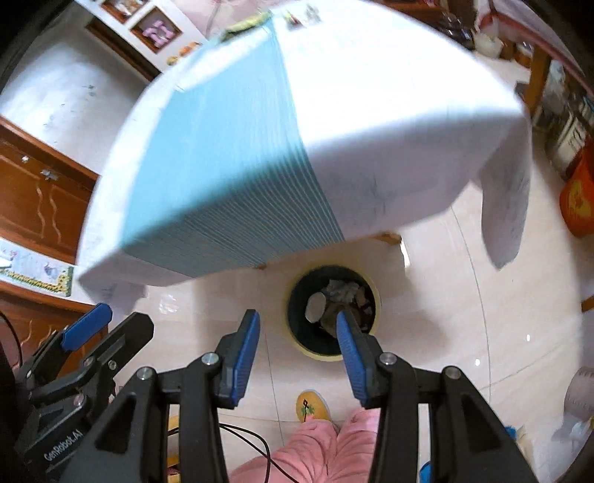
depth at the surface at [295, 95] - 14.9 centimeters.
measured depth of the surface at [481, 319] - 52.9 centimeters.
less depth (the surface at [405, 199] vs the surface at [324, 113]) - The surface at [324, 113].
